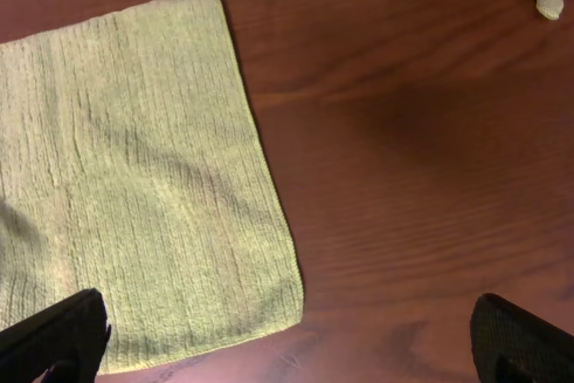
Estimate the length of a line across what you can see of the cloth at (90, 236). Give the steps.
Actual size ≈ 30.2 cm
Edges: (36, 35), (127, 369)
Size in the image = √((127 - 36)² + (369 - 35)²) = 346 px
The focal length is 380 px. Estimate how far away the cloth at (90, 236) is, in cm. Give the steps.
Distance = focal length · actual size / size in the image = 380 · 30.2 / 346 = 33.2 cm
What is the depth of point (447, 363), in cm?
27.1
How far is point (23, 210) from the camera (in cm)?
31.5
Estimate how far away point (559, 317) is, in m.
0.270
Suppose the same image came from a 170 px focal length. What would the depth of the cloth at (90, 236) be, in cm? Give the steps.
Distance = focal length · actual size / size in the image = 170 · 30.2 / 346 = 14.8 cm
